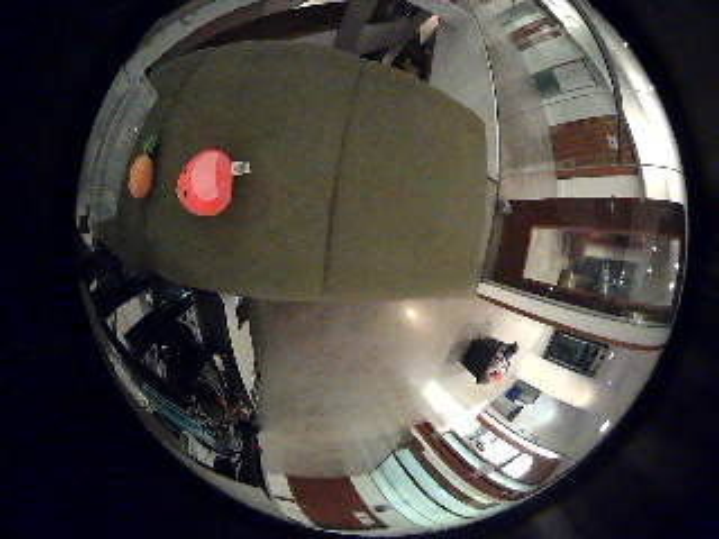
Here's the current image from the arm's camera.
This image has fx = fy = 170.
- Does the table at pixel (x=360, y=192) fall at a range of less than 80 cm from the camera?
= Yes.
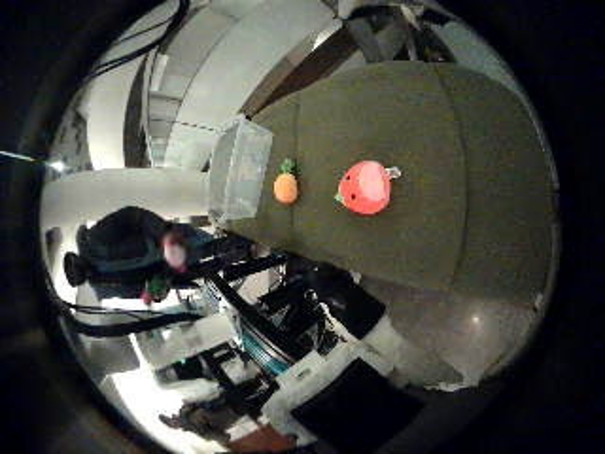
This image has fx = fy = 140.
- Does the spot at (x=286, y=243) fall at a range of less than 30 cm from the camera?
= No.
